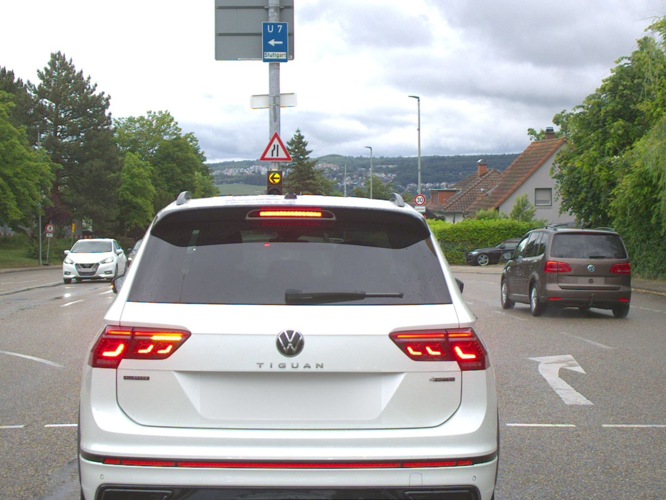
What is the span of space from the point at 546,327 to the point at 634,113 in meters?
27.2

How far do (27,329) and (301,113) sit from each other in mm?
14788

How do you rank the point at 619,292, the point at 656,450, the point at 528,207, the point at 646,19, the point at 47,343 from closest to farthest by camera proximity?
1. the point at 656,450
2. the point at 47,343
3. the point at 619,292
4. the point at 646,19
5. the point at 528,207

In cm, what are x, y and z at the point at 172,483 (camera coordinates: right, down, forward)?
(-62, 89, 550)

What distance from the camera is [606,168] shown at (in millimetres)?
47700

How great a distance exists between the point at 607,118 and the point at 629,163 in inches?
220

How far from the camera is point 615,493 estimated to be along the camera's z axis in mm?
8394

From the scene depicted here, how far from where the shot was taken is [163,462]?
556 centimetres

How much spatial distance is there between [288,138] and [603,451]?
1029 inches

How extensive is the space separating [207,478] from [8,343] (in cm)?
1449

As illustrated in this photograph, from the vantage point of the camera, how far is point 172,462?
5524 millimetres

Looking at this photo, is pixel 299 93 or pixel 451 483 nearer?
pixel 451 483

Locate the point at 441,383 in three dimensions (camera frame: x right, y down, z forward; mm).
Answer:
(432, 524, 5660)

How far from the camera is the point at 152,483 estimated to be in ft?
18.2

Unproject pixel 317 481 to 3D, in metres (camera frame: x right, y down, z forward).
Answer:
(-0.06, 0.89, 5.52)

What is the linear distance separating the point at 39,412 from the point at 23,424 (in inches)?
29.8

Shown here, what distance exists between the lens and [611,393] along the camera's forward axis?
13.6 metres

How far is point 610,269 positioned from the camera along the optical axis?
24529 millimetres

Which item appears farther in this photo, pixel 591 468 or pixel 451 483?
pixel 591 468

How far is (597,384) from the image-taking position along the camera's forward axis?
14.3m

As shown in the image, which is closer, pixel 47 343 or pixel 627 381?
pixel 627 381

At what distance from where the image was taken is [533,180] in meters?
79.9

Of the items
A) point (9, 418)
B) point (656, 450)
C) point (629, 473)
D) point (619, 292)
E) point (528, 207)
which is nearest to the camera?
point (629, 473)
